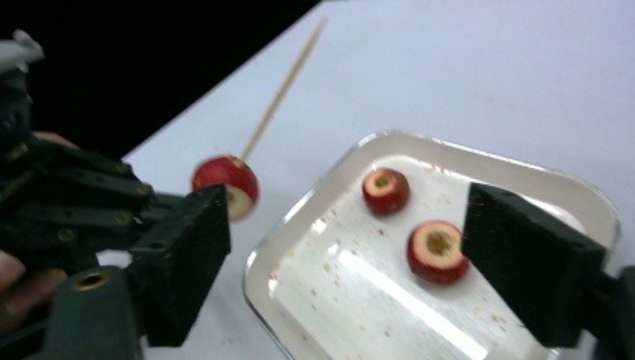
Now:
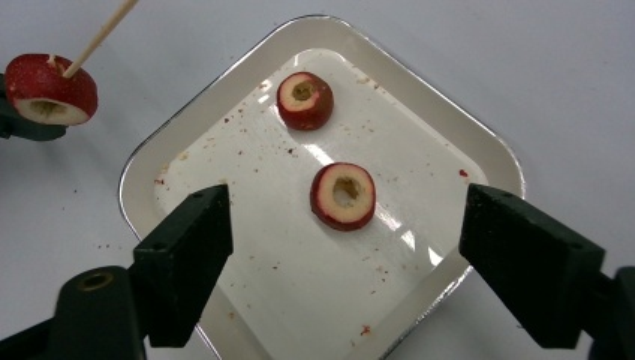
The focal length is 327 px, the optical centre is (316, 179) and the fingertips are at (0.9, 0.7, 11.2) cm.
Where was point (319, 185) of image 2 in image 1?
[413, 241]
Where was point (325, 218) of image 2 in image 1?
[426, 269]
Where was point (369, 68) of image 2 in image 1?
[432, 158]
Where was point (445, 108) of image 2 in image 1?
[508, 167]
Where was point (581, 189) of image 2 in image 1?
out of view
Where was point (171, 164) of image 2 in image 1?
[281, 262]
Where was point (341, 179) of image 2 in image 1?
[432, 236]
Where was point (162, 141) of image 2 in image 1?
[274, 242]
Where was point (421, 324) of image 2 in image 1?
out of view
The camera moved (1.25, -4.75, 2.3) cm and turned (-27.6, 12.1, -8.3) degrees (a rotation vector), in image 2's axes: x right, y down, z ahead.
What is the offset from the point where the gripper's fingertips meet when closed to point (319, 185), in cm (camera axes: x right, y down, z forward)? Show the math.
Same point in image 1: (413, 241)
Lens distortion: small
With the camera's turn undone = (413, 241) rotated by (27.6, -12.1, 8.3) degrees = (343, 89)
Parallax in y = 89 − 185 = -96 px
Pixels from centre = 89 − 179 = -90 px
Depth = (focal length × move down − pixels from centre × move ahead) ÷ parallax = (327 × (-4.75) − (-90) × 2.3) ÷ (-96) = (-1553.25 − (-207)) ÷ (-96) = -1346.25 ÷ (-96) = 14.0 cm
Right of the camera = (x − centre x) × depth ÷ focal length = (319 − 316) × 14.0 ÷ 327 = 0.1 cm
Down from the camera = (y − centre y) × depth ÷ focal length = (185 − 179) × 14.0 ÷ 327 = 0.3 cm
Offset = (right, down, depth) − fingertips = (0.1, 0.3, 14.0) − (0.9, 0.7, 11.2) = (-0.8, -0.4, 2.8) cm
Between the fingers? no
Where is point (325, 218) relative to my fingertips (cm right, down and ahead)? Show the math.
Same point in image 1: (426, 269)
Lens distortion: small
With the camera's turn undone = (426, 269) rotated by (27.6, -12.1, 8.3) degrees = (349, 117)
Parallax in y = 117 − 218 = -101 px
Pixels from centre = 117 − 179 = -62 px
Depth = (focal length × move down − pixels from centre × move ahead) ÷ parallax = (327 × (-4.75) − (-62) × 2.3) ÷ (-101) = (-1553.25 − (-142.6)) ÷ (-101) = -1410.65 ÷ (-101) = 14.0 cm
Right of the camera = (x − centre x) × depth ÷ focal length = (325 − 316) × 14.0 ÷ 327 = 0.4 cm
Down from the camera = (y − centre y) × depth ÷ focal length = (218 − 179) × 14.0 ÷ 327 = 1.7 cm
Offset = (right, down, depth) − fingertips = (0.4, 1.7, 14.0) − (0.9, 0.7, 11.2) = (-0.5, 1.0, 2.8) cm
Between the fingers? no
